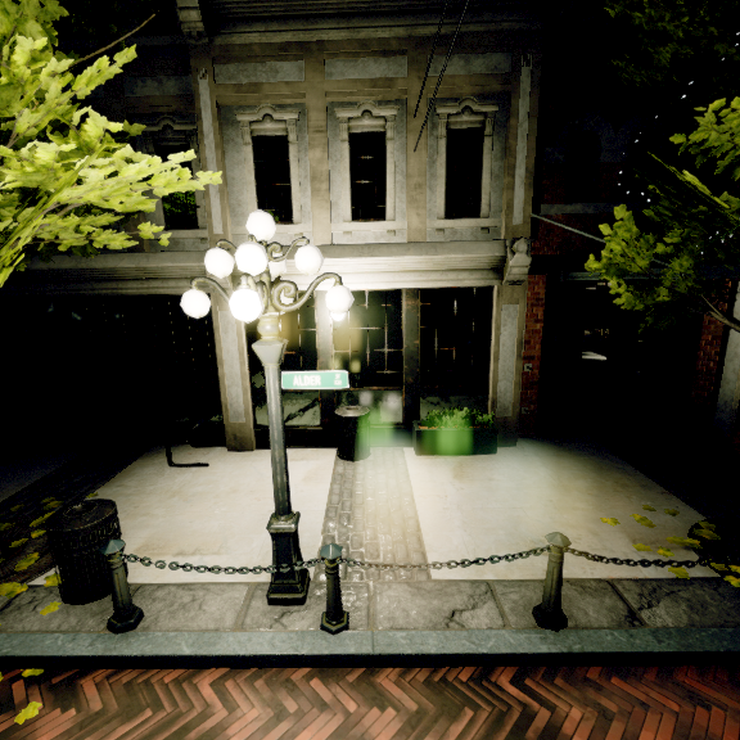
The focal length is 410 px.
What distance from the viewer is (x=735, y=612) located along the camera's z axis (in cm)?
389

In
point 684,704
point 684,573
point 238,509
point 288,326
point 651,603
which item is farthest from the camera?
point 288,326

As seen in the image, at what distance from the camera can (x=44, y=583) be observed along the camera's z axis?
4267mm

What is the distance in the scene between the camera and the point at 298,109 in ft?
21.9

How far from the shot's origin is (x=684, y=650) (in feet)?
11.4

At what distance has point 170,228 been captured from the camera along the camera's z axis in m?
7.44

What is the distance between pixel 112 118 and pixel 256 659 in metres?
8.25

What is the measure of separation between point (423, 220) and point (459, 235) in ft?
2.37

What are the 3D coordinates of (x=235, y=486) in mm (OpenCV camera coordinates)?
(-2152, 1862, 6457)

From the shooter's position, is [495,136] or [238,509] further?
[495,136]

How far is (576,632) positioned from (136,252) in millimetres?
8259

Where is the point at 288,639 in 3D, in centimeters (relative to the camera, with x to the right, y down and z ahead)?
(-74, 242, 360)

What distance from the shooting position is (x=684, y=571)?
4384 mm

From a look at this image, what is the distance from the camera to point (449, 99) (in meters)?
6.80

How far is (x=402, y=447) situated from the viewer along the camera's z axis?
7889 mm

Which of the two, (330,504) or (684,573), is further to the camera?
(330,504)

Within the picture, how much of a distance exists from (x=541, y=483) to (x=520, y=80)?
6288mm

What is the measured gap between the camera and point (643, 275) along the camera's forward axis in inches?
199

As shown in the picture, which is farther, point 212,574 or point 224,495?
point 224,495

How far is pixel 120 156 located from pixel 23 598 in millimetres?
4471

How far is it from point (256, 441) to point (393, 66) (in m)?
6.82

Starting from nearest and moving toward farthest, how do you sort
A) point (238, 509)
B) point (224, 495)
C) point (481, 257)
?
point (238, 509)
point (224, 495)
point (481, 257)

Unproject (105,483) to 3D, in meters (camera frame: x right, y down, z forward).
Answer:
(-4.36, 1.88, 6.61)
